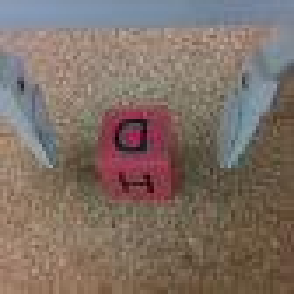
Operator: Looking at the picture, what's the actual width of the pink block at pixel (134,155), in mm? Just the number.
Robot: 34
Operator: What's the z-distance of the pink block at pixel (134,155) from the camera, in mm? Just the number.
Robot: 167
